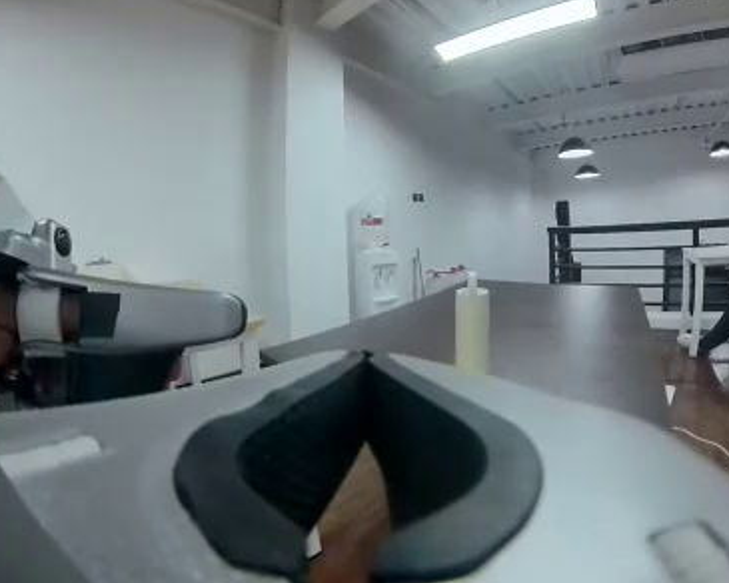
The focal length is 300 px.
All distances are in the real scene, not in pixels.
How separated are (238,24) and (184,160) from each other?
42.53 inches

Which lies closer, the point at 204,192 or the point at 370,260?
the point at 204,192

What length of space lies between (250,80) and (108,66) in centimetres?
92.3

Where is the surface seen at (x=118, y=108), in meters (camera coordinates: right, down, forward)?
(-1.392, -0.916, 1.180)

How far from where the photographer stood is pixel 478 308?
0.48 metres

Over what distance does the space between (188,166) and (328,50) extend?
4.344 feet

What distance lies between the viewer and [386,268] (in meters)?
2.37

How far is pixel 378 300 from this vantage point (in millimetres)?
2374

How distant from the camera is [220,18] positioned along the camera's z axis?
1.37 metres

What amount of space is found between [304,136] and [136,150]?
104.0 centimetres

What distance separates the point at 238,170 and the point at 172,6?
120.1cm

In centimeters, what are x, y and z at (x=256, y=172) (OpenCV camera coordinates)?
(-73.7, -77.2, 184.4)

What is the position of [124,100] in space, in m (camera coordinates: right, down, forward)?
(-1.374, -0.973, 1.187)

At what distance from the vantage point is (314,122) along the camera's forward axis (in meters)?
1.79

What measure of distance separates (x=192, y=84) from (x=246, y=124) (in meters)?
0.44

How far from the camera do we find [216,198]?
170.5cm

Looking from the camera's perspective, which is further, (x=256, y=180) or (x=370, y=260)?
(x=370, y=260)

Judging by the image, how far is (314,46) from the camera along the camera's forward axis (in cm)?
164.9

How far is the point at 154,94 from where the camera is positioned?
1283 millimetres

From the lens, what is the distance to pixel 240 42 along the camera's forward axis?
151.8 centimetres
